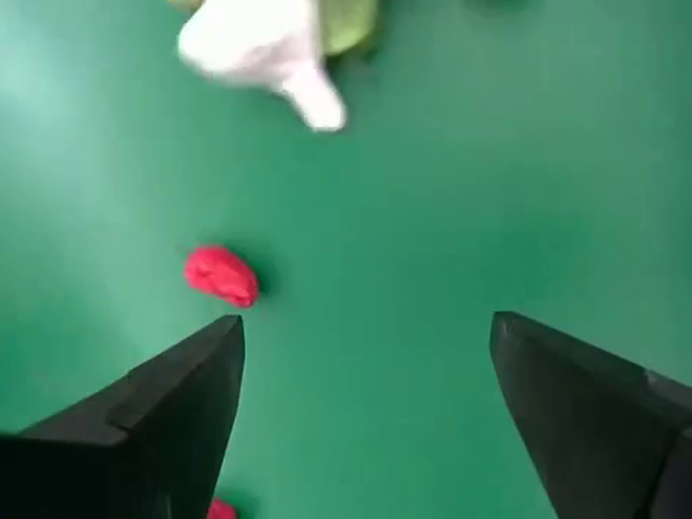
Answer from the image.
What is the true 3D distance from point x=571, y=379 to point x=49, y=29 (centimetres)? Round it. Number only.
33

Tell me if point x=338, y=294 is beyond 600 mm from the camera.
no

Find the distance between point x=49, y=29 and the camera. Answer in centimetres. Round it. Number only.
27

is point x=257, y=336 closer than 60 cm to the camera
yes

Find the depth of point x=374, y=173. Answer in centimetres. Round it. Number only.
23

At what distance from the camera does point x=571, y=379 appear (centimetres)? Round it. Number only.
8

